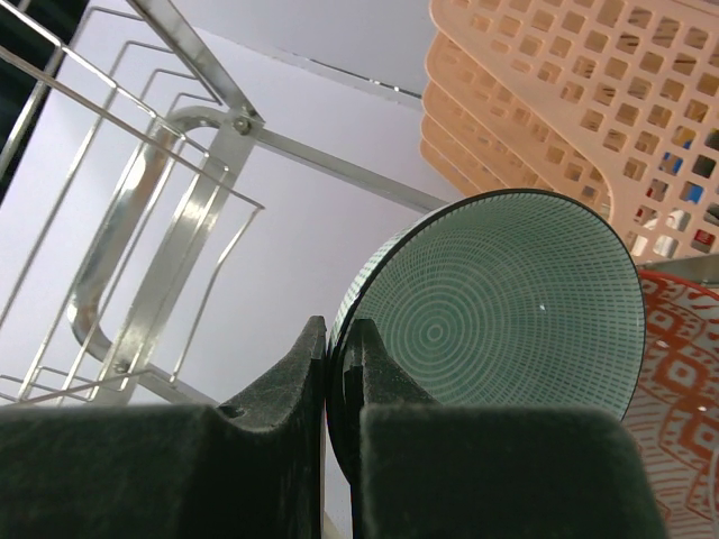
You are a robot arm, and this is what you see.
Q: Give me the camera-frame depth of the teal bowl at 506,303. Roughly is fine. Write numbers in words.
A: Seven inches.
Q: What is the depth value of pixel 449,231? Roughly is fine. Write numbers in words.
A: Six inches.
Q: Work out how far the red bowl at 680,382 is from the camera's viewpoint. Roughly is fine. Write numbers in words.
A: Eight inches.
